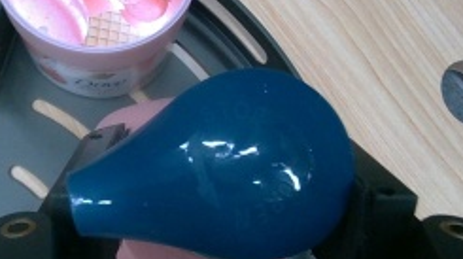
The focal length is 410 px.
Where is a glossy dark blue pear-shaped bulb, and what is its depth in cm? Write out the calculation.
Position in the image: (223, 184)
Edges: (85, 166), (352, 166)
Span in pixels = 352 - 85 = 267 px
Actual span ≈ 5.0 cm
Depth = focal length · actual span / span in pixels = 410 · 5.0 / 267 = 7.7 cm
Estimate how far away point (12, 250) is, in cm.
6.5
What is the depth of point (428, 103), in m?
0.278
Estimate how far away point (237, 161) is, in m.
0.072
